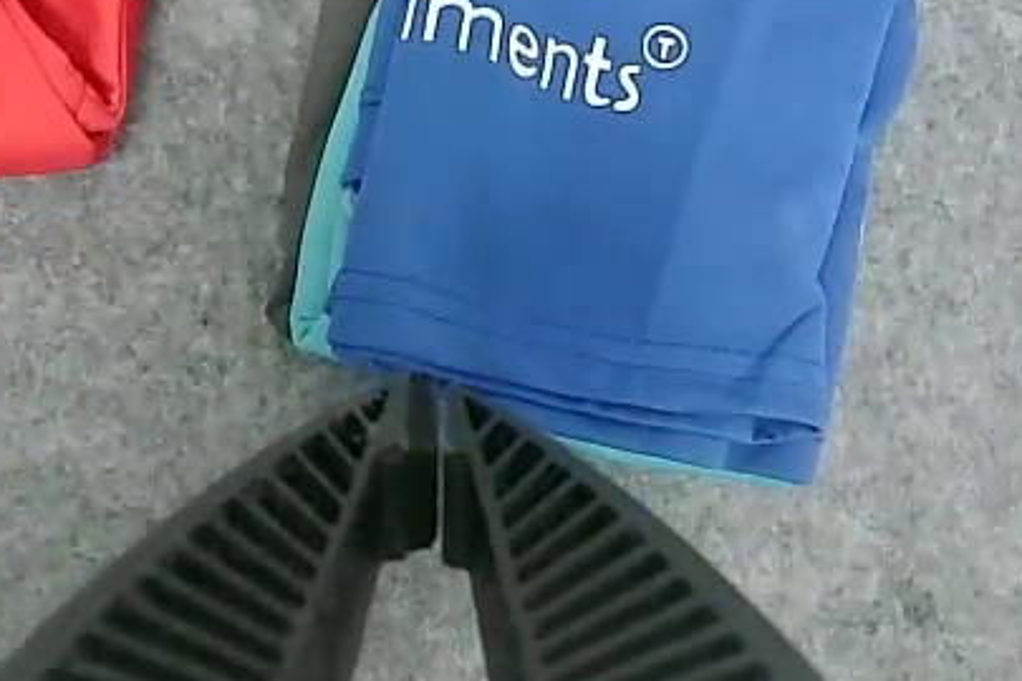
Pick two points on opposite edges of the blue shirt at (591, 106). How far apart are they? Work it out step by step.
True size ≈ 14.0 cm
Edges: (363, 40), (867, 187)
Size in pixels = √((867 - 363)² + (187 - 40)²) = 525 px
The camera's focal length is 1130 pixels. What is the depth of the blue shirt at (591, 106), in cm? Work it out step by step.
Depth = focal length · true size / size in pixels = 1130 · 14.0 / 525 = 30.1 cm
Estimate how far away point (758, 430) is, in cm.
29.7
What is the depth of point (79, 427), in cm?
28.0
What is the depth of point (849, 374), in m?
0.372
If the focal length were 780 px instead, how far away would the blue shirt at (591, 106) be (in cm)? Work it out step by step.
Depth = focal length · true size / size in pixels = 780 · 14.0 / 525 = 20.8 cm
